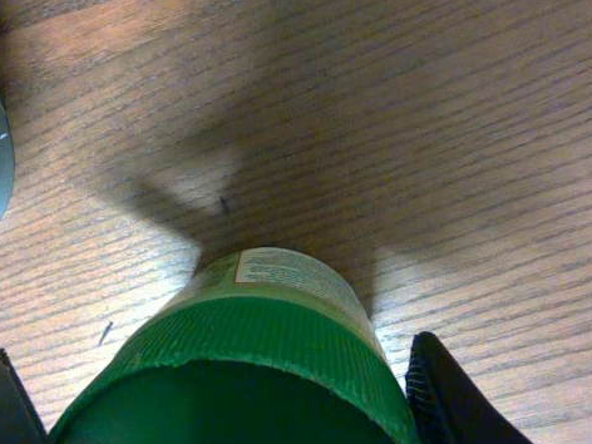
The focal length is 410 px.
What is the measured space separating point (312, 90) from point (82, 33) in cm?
7.8

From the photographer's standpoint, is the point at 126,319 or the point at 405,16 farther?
the point at 126,319

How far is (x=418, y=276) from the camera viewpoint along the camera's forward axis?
0.14 m

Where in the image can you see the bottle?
[248, 373]

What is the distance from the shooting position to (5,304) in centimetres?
14.7

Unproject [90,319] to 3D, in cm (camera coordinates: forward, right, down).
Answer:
(14.6, -7.6, 3.6)

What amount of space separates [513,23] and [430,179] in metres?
0.05

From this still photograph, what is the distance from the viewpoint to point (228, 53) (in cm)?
12.7

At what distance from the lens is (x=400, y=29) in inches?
4.87

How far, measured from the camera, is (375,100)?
0.419 feet

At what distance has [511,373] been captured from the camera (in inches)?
5.52

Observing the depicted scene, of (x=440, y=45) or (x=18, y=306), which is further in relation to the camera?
(x=18, y=306)

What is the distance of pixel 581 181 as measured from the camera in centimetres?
12.8

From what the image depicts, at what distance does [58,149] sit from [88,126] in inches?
0.56

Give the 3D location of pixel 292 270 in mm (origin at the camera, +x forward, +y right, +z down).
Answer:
(113, -1, 13)

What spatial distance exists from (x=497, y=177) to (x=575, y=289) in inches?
1.74

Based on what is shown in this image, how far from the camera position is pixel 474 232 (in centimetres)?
13.3
